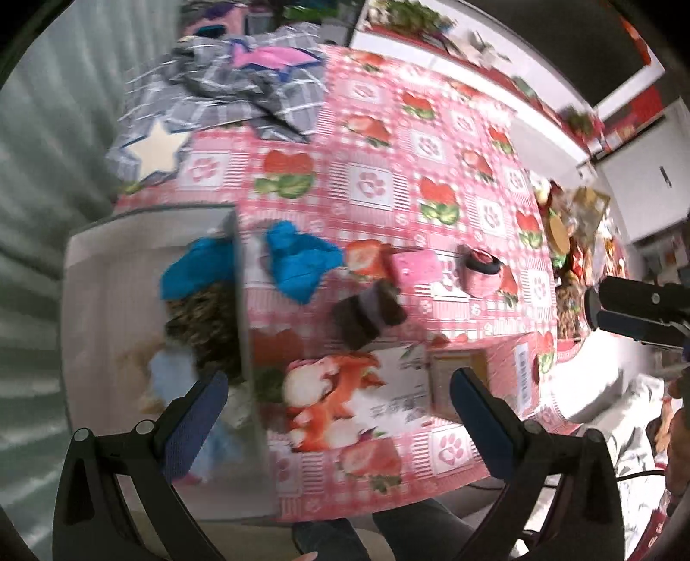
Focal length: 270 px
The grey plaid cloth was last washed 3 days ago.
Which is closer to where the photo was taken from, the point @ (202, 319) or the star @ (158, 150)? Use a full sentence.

Of the two, the point @ (202, 319) and the star @ (158, 150), the one nearest the camera is the point @ (202, 319).

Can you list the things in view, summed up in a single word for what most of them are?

Fabrics

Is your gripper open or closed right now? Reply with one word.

Open

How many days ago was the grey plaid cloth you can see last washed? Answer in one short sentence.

The grey plaid cloth was last washed 3 days ago.

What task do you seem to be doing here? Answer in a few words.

Sorting small cloth items into a bin

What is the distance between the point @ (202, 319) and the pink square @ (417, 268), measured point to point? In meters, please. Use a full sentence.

As the crow flies, the point @ (202, 319) to the pink square @ (417, 268) is 0.257 m.

